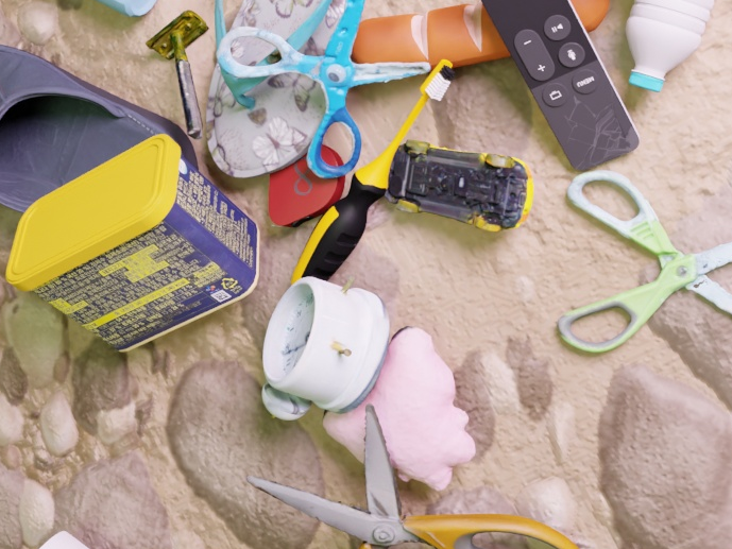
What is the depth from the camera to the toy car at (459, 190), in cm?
62.9
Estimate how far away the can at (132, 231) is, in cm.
66.3
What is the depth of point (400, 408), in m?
0.61
